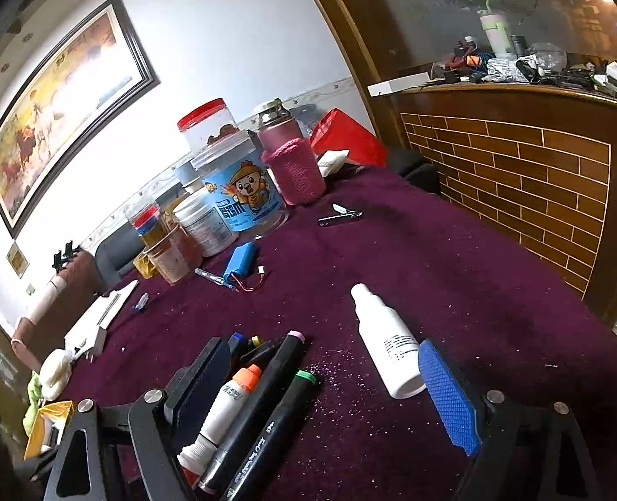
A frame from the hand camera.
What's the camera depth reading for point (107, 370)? ~30.3 cm.
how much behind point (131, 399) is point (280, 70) ~116.6 cm.
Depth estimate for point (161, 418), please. ~6.1 cm.
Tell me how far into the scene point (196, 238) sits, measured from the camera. ~42.4 cm.
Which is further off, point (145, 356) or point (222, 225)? Point (222, 225).
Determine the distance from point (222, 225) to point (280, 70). ~146.1 cm.
